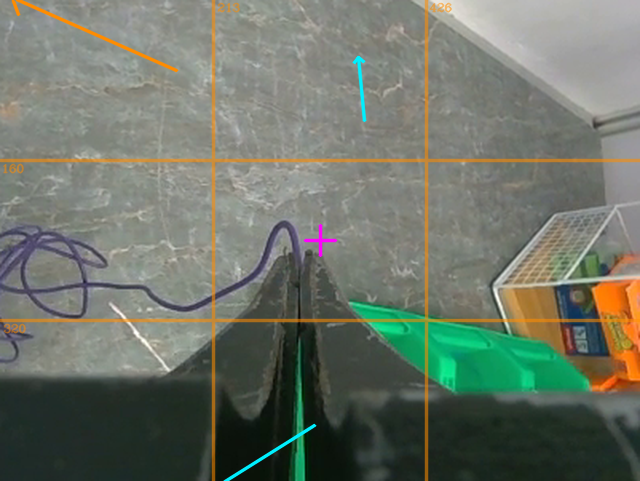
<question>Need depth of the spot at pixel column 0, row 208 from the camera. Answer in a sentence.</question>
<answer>The depth is 35.7 centimetres.</answer>
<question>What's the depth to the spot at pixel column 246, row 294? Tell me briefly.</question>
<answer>Roughly 47.1 centimetres.</answer>
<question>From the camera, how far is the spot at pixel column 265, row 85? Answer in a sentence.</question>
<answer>That's 50.7 centimetres.</answer>
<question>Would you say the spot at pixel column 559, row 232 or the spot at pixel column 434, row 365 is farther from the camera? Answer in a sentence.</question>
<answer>The more distant is the spot at pixel column 559, row 232.</answer>
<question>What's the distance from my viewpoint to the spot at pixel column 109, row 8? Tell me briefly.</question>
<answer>41.7 centimetres or so.</answer>
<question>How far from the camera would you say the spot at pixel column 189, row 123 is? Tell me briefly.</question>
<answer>45.2 centimetres, roughly.</answer>
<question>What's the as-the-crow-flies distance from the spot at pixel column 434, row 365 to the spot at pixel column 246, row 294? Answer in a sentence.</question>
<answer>The distance is about 15.5 centimetres.</answer>
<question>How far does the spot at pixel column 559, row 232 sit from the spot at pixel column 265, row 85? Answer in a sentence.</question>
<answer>I'd say 44.6 centimetres.</answer>
